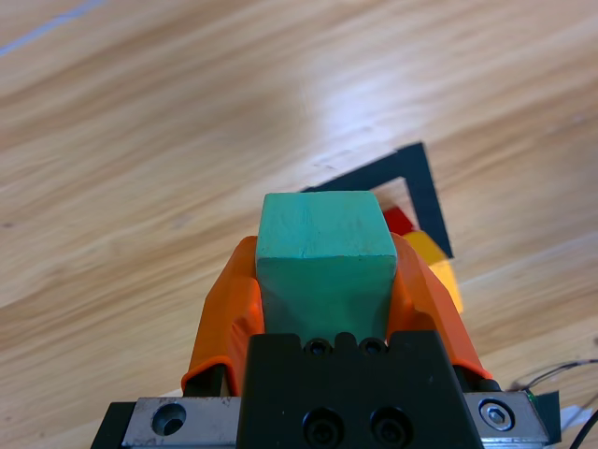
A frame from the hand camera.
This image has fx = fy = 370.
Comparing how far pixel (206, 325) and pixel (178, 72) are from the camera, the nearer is pixel (206, 325).
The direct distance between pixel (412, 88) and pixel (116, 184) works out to 21.3 cm.
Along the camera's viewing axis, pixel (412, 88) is 24.2 cm out.
